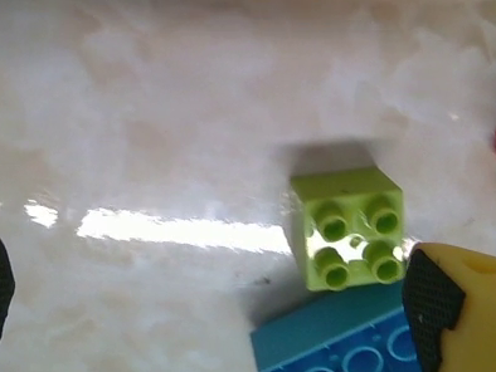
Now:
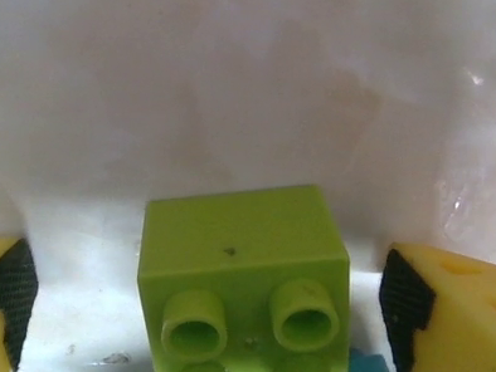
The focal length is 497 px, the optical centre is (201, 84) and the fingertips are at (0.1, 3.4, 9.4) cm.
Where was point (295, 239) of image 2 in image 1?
[375, 185]
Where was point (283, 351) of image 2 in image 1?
[375, 238]
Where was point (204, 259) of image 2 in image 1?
[333, 194]
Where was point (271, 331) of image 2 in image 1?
[368, 231]
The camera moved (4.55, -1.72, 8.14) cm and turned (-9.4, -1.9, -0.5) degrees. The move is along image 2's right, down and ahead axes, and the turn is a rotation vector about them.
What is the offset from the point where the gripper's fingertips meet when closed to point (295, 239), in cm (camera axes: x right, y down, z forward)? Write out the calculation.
Match in image 1: (375, 185)
Lens distortion: small
With the camera's turn undone = (375, 185) rotated by (9.4, 1.9, 0.5) degrees = (390, 104)
Disparity in y = 104 - 239 = -135 px
Pixels from centre = 104 - 84 = 20 px
Depth = (focal length × move down - pixels from centre × move ahead) / disparity = (497 × (-1.72) - 20 × 8.14) / (-135) = (-854.84 - 162.8) / (-135) = -1017.64 / (-135) = 7.5 cm
Right of the camera = (x - centre x) × depth / focal length = (295 - 201) × 7.5 / 497 = 1.4 cm
Down from the camera = (y - centre y) × depth / focal length = (239 - 84) × 7.5 / 497 = 2.3 cm
From the fingertips = (right, down, depth) - fingertips = (1.4, 2.3, 7.5) - (0.1, 3.4, 9.4) = (1.3, -1.1, -1.9) cm
Between the fingers? maybe
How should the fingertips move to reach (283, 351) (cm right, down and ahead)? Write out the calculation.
Match in image 1: (375, 238)
Lens distortion: small
With the camera's turn undone = (375, 238) rotated by (9.4, 1.9, 0.5) degrees = (386, 155)
Disparity in y = 155 - 351 = -196 px
Pixels from centre = 155 - 84 = 71 px
Depth = (focal length × move down - pixels from centre × move ahead) / disparity = (497 × (-1.72) - 71 × 8.14) / (-196) = (-854.84 - 577.94) / (-196) = -1432.78 / (-196) = 7.3 cm
Right of the camera = (x - centre x) × depth / focal length = (283 - 201) × 7.3 / 497 = 1.2 cm
Down from the camera = (y - centre y) × depth / focal length = (351 - 84) × 7.3 / 497 = 3.9 cm
From the fingertips = (right, down, depth) - fingertips = (1.2, 3.9, 7.3) - (0.1, 3.4, 9.4) = (1.1, 0.5, -2.1) cm
Between the fingers? yes
